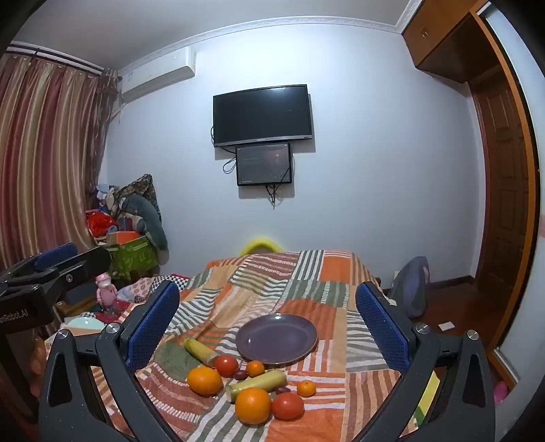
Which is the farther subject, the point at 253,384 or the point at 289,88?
the point at 289,88

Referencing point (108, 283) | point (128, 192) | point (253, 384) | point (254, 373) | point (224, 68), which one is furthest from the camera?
point (128, 192)

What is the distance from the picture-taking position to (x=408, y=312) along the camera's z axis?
1.16 metres

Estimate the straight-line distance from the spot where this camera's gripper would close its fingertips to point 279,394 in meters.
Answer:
0.27

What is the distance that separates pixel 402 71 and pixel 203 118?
1.76 m

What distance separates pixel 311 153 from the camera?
142.9cm

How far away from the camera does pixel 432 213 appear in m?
1.34

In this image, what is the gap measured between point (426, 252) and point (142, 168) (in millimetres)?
2626

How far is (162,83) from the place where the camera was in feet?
4.77

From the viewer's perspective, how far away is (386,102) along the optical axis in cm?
124.3

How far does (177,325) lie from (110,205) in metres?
1.63

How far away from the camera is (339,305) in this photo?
0.59m

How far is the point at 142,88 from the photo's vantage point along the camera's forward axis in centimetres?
146.1

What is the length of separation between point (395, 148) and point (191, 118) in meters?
1.65

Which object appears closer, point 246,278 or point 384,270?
point 246,278

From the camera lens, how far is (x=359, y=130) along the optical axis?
1334mm

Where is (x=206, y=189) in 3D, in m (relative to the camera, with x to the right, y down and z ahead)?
(-0.468, -0.289, 1.602)

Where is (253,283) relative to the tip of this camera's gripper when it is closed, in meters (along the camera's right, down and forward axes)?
(-0.045, 0.167, 0.590)

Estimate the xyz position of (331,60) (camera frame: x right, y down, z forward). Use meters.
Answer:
(0.527, -1.335, 1.243)

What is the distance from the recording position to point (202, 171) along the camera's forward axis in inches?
62.26

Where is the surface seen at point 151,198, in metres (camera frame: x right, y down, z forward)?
(-1.008, -0.240, 1.640)

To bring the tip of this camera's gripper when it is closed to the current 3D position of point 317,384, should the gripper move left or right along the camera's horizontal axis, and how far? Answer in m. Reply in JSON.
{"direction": "right", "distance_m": 0.096}

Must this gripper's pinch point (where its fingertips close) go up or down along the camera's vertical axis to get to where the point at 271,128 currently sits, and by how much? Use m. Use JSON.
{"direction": "up", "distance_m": 0.720}

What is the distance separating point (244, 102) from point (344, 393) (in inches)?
65.41

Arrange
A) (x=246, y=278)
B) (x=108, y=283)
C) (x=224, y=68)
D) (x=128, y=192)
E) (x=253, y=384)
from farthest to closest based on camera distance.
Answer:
(x=128, y=192) → (x=224, y=68) → (x=108, y=283) → (x=246, y=278) → (x=253, y=384)

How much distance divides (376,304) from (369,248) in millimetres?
1577

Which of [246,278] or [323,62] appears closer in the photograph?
[246,278]
